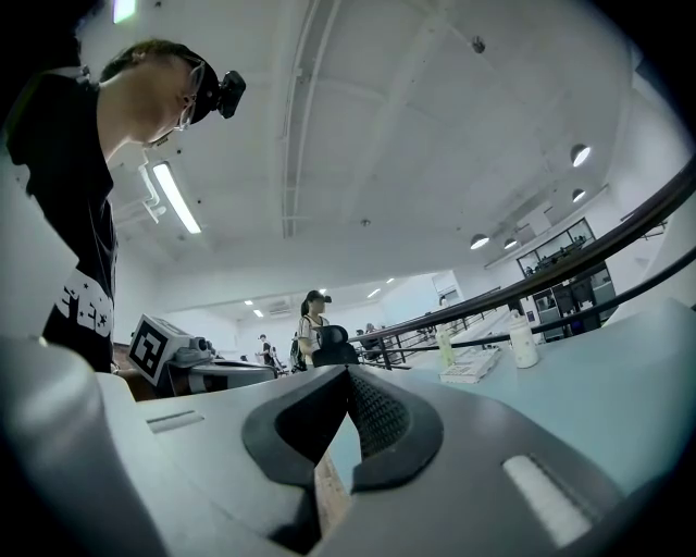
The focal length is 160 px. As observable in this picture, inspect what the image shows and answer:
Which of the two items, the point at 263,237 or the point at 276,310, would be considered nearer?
the point at 263,237

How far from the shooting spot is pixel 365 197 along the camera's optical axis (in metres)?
3.187

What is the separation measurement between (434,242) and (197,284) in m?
6.299

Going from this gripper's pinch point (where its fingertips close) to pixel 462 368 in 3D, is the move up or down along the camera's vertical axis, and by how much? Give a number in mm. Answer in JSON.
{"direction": "down", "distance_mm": 299}

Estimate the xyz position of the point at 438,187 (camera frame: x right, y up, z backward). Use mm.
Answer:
(2115, 2181, -3226)

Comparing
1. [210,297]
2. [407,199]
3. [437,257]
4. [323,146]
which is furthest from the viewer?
[437,257]

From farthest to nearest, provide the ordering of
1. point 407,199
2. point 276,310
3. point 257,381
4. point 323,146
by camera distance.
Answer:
point 276,310, point 407,199, point 323,146, point 257,381

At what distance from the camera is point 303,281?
136.11 inches

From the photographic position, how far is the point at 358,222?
3892 millimetres

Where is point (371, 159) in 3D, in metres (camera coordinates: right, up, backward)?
(0.403, 2.058, -2.381)

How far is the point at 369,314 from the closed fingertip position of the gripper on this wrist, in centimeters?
540.8

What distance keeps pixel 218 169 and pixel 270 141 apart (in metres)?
0.874

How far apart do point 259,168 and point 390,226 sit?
3419 millimetres

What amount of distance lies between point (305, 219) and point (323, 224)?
515mm

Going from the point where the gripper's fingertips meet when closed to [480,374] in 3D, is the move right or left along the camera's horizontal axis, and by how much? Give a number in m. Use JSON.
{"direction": "right", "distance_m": 0.489}

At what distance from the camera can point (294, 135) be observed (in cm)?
164.0

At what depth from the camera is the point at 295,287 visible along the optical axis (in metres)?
3.384

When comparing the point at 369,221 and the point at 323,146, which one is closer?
the point at 323,146

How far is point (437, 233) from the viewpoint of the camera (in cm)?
472.9

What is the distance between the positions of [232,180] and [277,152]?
2.760 ft

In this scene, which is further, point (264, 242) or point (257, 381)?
point (264, 242)

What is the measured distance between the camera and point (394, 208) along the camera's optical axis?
366.1 centimetres

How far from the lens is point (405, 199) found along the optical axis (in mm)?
3460

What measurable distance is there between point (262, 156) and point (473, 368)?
296.2 cm

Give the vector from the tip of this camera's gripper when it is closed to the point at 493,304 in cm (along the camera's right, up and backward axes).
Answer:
(75.9, -6.2, -57.7)

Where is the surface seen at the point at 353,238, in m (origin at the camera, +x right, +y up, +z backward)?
(0.160, 1.047, -3.928)

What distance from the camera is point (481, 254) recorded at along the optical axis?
536.3 cm
